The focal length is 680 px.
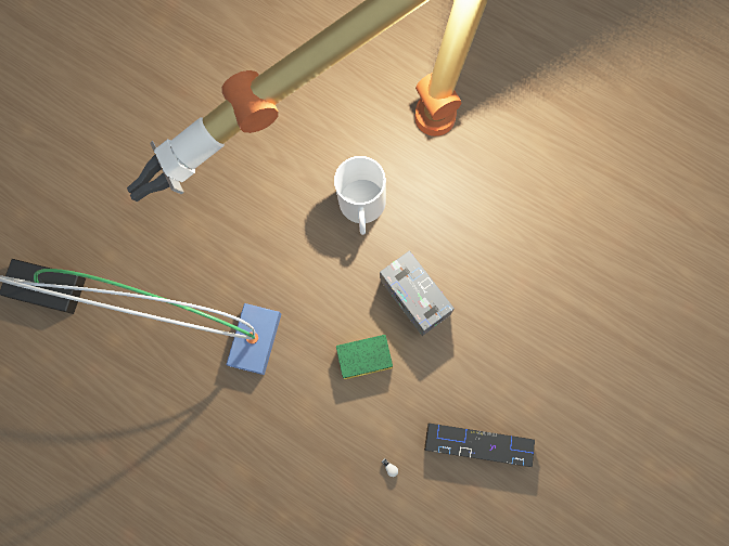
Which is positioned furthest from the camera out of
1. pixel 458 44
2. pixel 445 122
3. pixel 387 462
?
pixel 445 122

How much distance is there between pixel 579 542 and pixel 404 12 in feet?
2.934

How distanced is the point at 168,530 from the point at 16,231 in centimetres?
62.5

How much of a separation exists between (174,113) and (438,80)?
0.535 meters

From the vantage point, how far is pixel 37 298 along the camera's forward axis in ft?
4.052

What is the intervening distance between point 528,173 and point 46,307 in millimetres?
929

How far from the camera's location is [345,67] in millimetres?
1350

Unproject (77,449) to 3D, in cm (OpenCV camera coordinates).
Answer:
(-50.5, 31.0, 121.0)

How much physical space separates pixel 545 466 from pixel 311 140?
0.738 meters

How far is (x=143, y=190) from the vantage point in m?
1.019

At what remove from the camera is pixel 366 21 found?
89.1 centimetres

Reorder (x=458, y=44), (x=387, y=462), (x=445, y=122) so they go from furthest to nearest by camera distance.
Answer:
(x=445, y=122), (x=387, y=462), (x=458, y=44)

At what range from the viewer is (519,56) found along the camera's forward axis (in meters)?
1.342

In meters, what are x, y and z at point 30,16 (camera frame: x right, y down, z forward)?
(-0.678, -0.522, 1.399)

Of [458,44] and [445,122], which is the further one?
[445,122]

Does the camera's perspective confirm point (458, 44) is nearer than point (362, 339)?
Yes

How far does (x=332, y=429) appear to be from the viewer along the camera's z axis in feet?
3.940

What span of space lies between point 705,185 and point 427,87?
560 mm

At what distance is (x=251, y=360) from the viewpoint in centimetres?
120.1

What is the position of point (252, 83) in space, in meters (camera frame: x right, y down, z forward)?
(-0.157, -0.265, 0.955)

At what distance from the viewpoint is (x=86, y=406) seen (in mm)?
1225

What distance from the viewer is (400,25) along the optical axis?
4.480 ft

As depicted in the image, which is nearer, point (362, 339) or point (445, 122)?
point (362, 339)
